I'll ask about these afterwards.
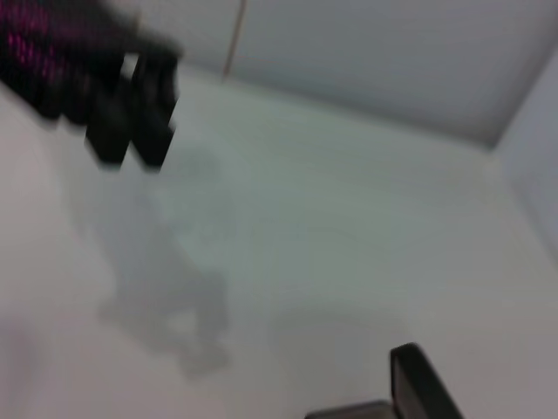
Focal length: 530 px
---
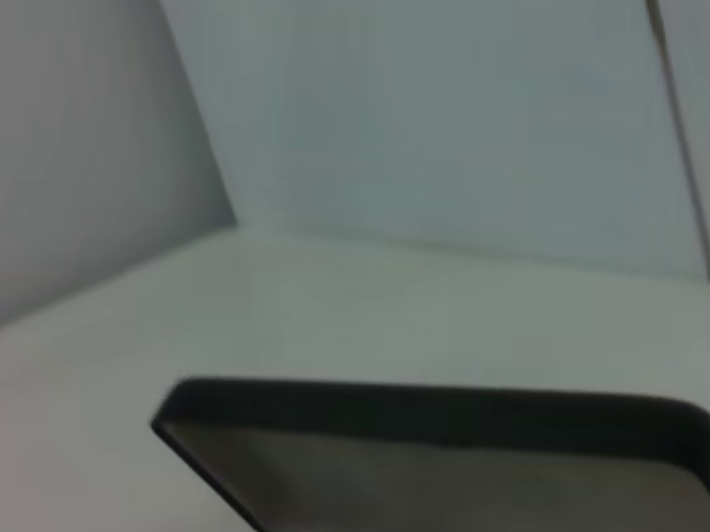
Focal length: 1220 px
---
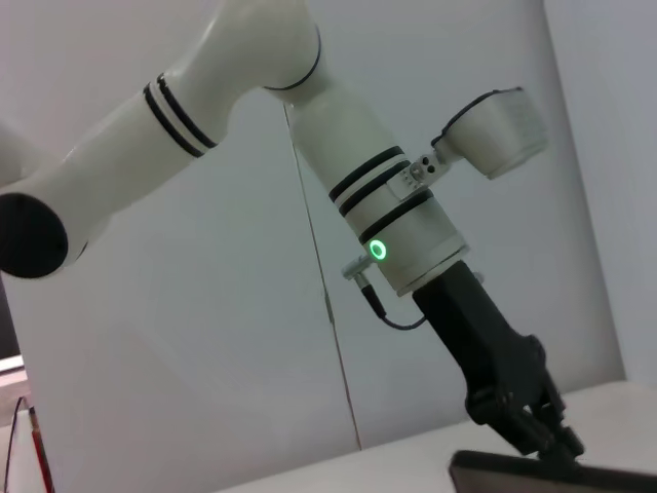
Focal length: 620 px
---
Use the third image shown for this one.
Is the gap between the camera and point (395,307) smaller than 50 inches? yes
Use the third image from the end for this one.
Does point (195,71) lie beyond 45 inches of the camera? no
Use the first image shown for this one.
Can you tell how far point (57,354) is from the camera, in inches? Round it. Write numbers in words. twelve inches
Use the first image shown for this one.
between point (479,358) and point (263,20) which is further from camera point (263,20)
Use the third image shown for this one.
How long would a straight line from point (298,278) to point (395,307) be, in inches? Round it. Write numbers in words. five inches
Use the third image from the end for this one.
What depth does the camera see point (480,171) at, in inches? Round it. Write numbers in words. twenty-six inches
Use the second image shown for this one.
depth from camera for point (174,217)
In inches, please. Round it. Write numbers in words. thirty-three inches
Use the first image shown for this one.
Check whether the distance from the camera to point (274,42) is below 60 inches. yes
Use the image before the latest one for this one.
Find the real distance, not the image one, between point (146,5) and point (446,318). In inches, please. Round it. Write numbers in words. fourteen inches
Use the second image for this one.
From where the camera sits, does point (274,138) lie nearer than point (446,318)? no
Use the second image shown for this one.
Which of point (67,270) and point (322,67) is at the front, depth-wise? point (322,67)
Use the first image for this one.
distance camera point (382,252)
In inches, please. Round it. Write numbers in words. nineteen inches
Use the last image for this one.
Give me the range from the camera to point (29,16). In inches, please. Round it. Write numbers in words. thirty inches
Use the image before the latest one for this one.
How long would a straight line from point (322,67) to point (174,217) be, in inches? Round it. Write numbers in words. eight inches
